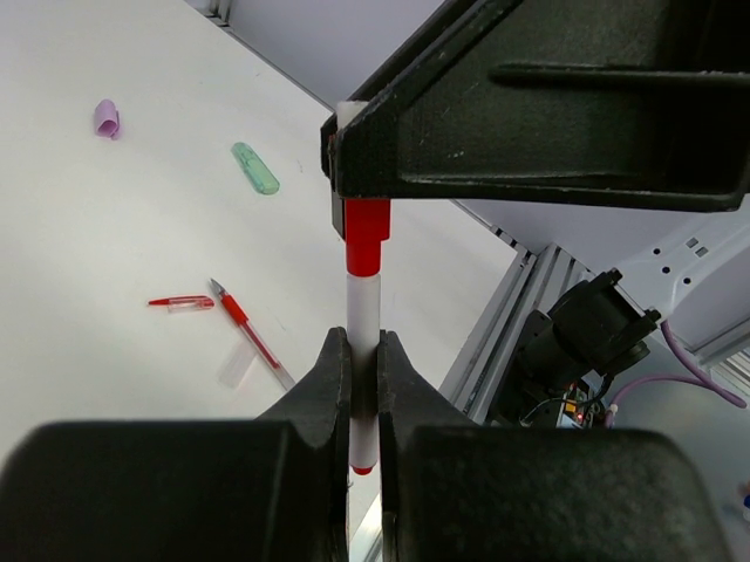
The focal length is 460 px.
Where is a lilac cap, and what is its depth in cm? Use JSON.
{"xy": [106, 114], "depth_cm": 47.3}
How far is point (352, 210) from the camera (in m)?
0.102
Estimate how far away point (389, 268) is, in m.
0.540
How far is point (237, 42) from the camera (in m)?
0.744
